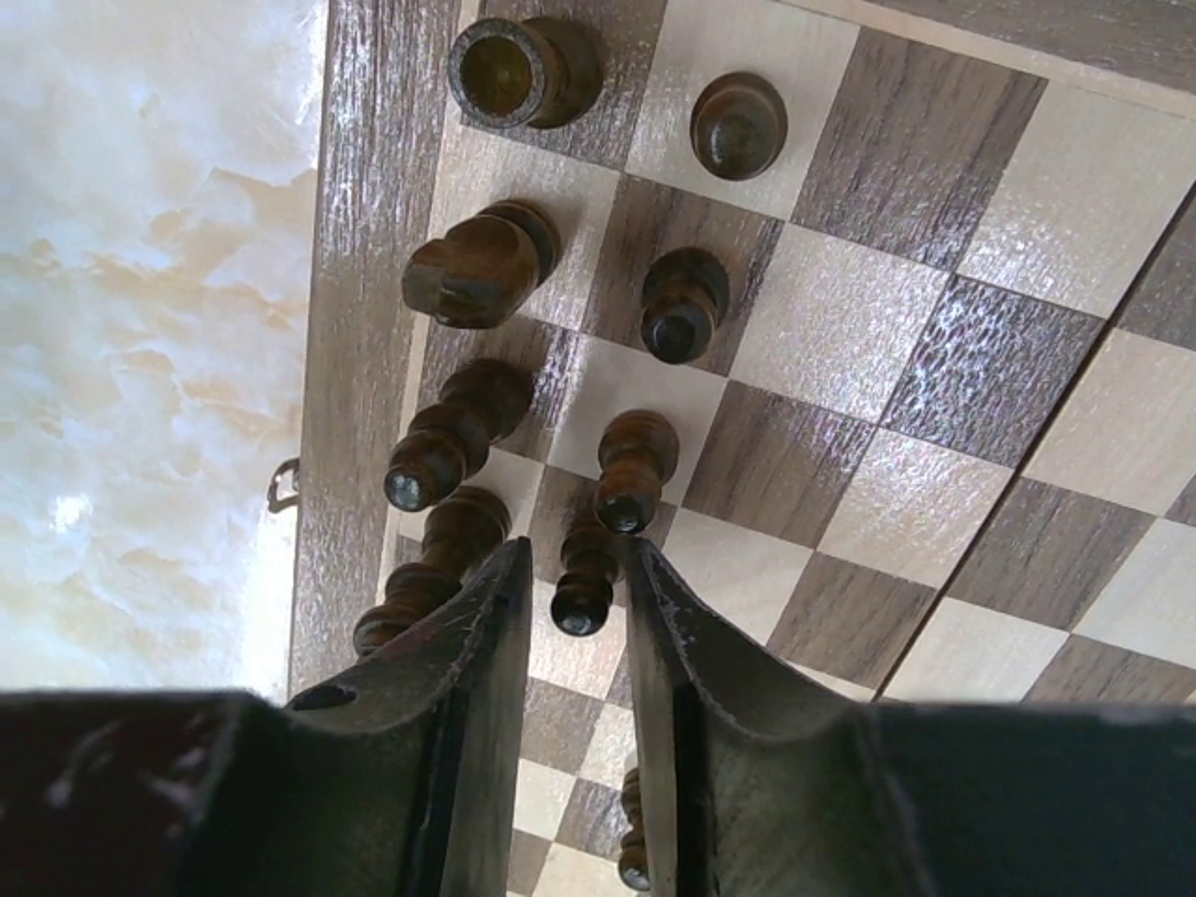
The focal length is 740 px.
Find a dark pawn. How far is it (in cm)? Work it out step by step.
Location: (483, 402)
Opposite edges: (425, 410), (484, 461)
Span in pixels = √((484 − 425)² + (461 − 410)²) = 78 px
True span ≈ 1.4 cm
Distance from the camera = focal length × true span ÷ span in pixels = 740 × 1.4 ÷ 78 = 13.3 cm
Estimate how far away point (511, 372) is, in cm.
14.7
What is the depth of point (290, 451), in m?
0.20
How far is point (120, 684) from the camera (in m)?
0.26
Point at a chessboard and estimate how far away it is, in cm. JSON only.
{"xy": [931, 490], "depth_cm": 14.4}
